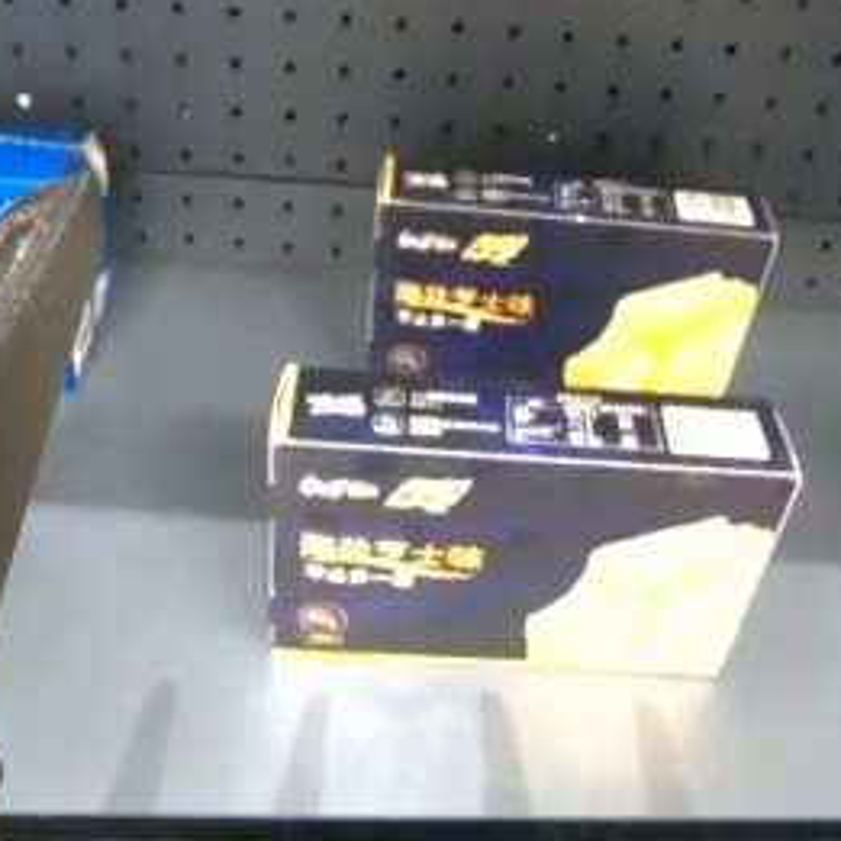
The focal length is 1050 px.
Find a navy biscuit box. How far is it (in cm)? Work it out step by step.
Pixel: (536, 523)
Edge pixels: (271, 506), (776, 540)
Size in pixels = sqrt((776 - 271)^2 + (540 - 506)^2) = 506 px
Actual size ≈ 17.7 cm
Depth = focal length * actual size / size in pixels = 1050 * 17.7 / 506 = 36.7 cm
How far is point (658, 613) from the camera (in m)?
0.391
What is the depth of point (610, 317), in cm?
49.0
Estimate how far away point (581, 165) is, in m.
0.552
